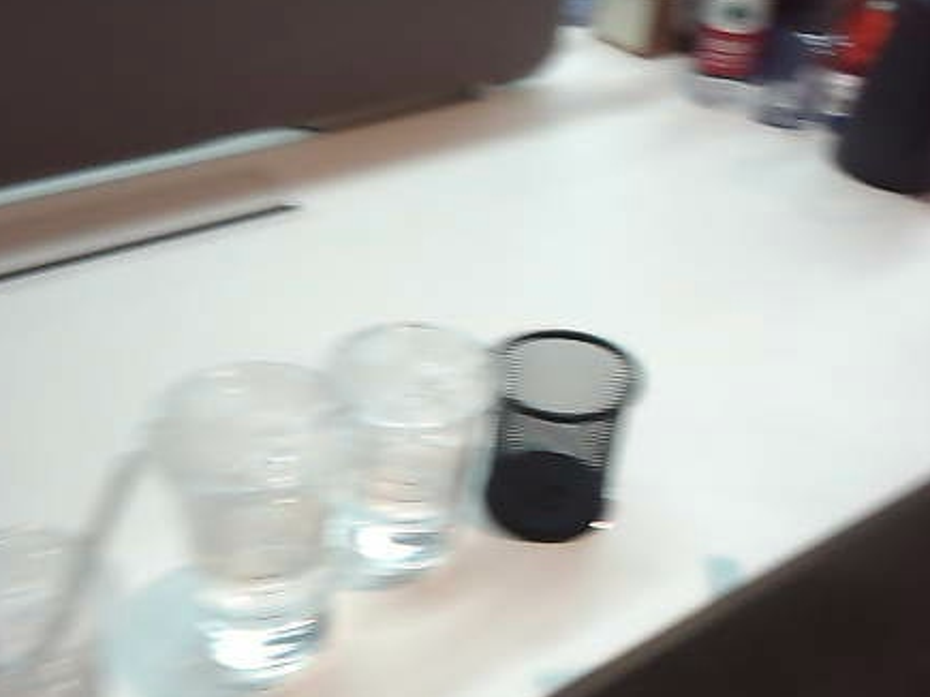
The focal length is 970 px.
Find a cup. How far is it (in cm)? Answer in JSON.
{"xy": [413, 383], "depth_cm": 50.6}
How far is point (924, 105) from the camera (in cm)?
92.7
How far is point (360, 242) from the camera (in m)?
0.875
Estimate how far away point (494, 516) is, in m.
0.607
